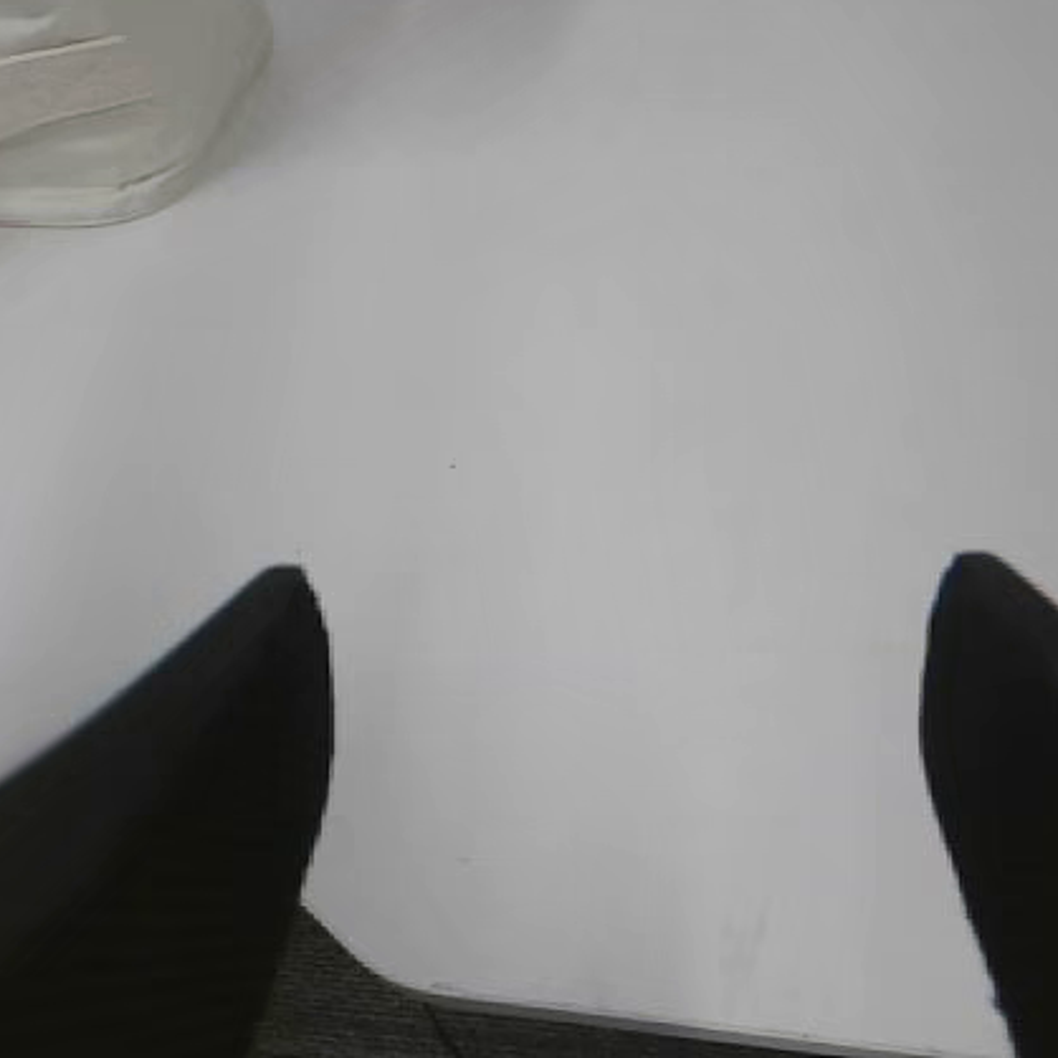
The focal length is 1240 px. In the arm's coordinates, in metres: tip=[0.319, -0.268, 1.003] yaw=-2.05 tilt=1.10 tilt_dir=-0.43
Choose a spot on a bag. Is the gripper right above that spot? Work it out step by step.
Bag: at (18, 59)
Spot straight below the gripper: below the picture
Gap right in the picture ~ -0.199 m
Gap up in the picture ~ 0.279 m
Picture right, in the arm's axes = (cos(yaw), sin(yaw)) = (cos(-2.05), sin(-2.05)) = (-0.461, -0.887)
Picture up, in the arm's axes = (-sin(yaw), cos(yaw)) = (0.887, -0.461)
Move = gap right * picture right + gap up * picture up = -0.199 * (-0.461, -0.887) + 0.279 * (0.887, -0.461) = (0.339, 0.048) m
Target = tip + move = (0.319, -0.268) + (0.339, 0.048) = (0.658, -0.220) m
Length of the move = sqrt(0.339**2 + 0.048**2) = 0.342 m
Lined up (within 0.02 m)? 0.342 >= 0.02, so no
